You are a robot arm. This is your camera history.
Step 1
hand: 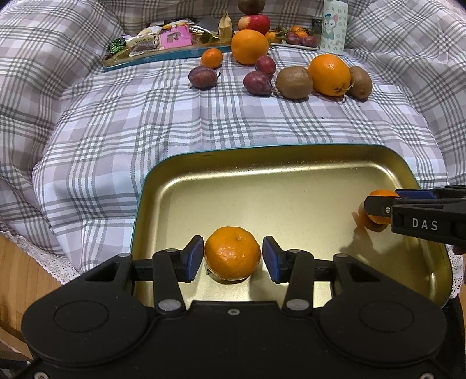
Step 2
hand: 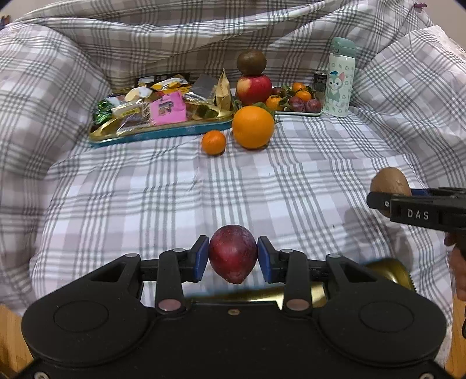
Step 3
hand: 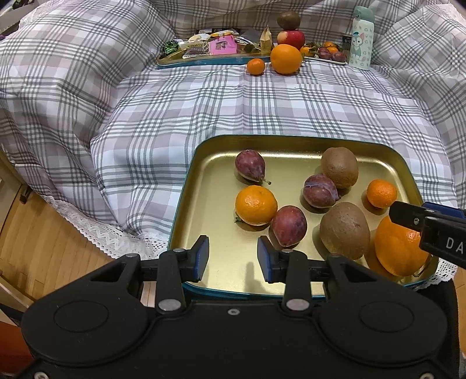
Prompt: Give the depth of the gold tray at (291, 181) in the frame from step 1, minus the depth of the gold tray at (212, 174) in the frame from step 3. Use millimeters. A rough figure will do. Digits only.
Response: -56

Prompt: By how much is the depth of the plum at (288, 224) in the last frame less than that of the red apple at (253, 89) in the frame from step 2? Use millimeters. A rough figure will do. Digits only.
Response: 197

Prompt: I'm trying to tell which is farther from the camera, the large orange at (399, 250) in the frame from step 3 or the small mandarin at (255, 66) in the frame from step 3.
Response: small mandarin

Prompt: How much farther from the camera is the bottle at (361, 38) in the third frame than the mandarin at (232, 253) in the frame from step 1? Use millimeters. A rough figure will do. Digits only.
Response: 246

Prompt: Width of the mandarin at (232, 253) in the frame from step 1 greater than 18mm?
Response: Yes.

